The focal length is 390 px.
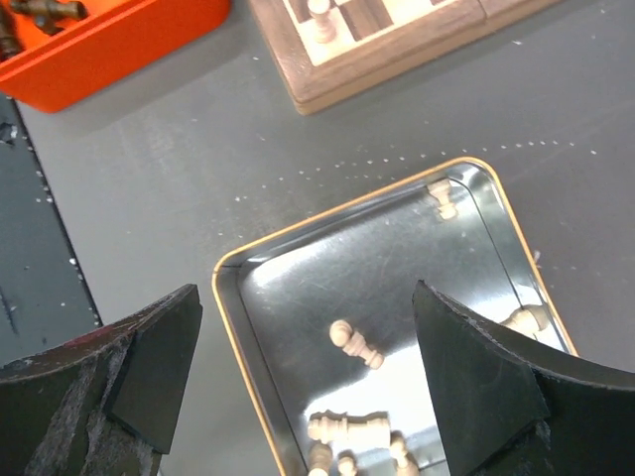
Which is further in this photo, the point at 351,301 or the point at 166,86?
the point at 166,86

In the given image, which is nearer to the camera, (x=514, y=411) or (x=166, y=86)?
(x=514, y=411)

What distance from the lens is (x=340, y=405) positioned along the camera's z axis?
0.895 ft

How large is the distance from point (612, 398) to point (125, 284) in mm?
306

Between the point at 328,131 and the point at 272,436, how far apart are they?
0.21 metres

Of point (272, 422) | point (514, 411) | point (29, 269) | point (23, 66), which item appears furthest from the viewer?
point (29, 269)

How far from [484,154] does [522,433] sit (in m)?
0.25

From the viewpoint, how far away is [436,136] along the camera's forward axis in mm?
287

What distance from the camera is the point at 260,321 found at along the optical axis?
28.1 cm

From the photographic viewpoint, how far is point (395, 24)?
27.0 cm

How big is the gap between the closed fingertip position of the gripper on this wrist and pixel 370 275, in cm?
13.6

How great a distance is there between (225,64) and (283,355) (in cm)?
22.7

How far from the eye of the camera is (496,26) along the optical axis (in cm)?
28.1

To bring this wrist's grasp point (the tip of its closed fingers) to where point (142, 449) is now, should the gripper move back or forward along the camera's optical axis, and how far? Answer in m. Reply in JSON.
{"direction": "back", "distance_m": 0.051}

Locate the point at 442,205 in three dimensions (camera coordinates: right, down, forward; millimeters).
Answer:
(88, -25, 273)

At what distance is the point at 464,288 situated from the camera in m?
0.27

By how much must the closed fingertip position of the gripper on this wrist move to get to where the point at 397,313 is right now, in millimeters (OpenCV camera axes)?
(60, 31, 126)

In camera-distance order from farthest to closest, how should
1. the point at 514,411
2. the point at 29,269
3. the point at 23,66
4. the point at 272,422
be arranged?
the point at 29,269 → the point at 23,66 → the point at 272,422 → the point at 514,411

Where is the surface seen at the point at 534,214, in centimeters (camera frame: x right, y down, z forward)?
(15.6, -1.9, 27.8)

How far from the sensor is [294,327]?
27.9cm

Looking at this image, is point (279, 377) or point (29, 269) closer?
point (279, 377)

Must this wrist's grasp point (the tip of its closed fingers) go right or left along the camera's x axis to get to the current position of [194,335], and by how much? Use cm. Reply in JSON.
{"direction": "left", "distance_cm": 4.1}

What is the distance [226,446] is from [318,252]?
156mm

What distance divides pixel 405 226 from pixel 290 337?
115mm

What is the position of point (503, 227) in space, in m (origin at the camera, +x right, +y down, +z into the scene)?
(0.118, -0.009, 0.245)

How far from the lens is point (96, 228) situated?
0.985 ft

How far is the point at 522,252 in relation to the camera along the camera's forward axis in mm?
225
